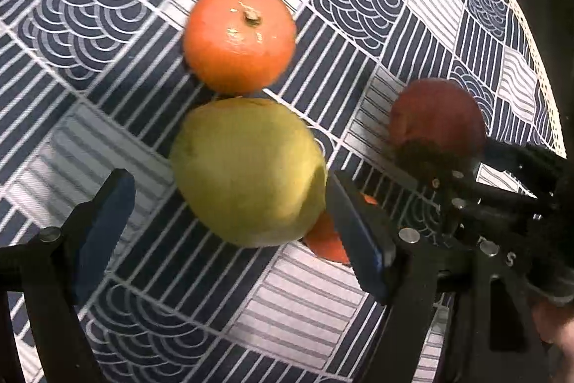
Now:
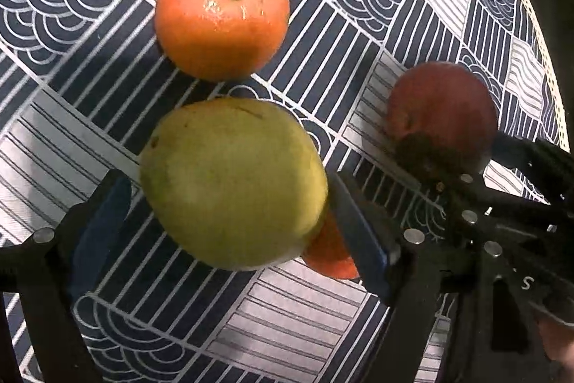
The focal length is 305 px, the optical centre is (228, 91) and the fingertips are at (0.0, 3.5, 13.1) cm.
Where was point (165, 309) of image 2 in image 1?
[191, 295]
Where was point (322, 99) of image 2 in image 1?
[325, 109]
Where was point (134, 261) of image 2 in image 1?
[165, 250]
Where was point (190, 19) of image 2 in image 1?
[214, 43]
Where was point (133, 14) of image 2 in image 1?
[161, 38]
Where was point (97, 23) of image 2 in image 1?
[129, 44]
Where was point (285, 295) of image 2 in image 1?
[296, 283]
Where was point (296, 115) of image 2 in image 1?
[302, 122]
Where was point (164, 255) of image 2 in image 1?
[192, 243]
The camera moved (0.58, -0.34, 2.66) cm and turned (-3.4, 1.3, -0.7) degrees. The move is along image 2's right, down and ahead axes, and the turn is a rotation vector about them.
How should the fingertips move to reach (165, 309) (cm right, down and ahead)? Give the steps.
In image 1: (191, 295)
Lens distortion: too large to triangulate
Depth by eye ≈ 12.1 cm
Right of the camera ≈ -3.1 cm
Down from the camera ≈ 10.8 cm
From the fingertips = (right, down, depth) - fingertips = (-3.1, 10.8, 12.1) - (0.0, 3.5, 13.1) = (-3.1, 7.3, -1.0) cm
Between the fingers? no
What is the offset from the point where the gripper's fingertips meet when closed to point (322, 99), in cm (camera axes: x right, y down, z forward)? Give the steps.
In image 1: (325, 109)
Lens distortion: small
Without the rotation = (325, 109) rotated by (3.4, -1.3, 0.7) degrees = (317, 92)
Shift in y = 92 - 99 = -7 px, too small to triangulate
Depth by eye ≈ 17.3 cm
Right of the camera ≈ 5.5 cm
Down from the camera ≈ 0.5 cm
From the fingertips = (right, down, depth) - fingertips = (5.5, 0.5, 17.3) - (0.0, 3.5, 13.1) = (5.5, -3.0, 4.2) cm
Between the fingers? no
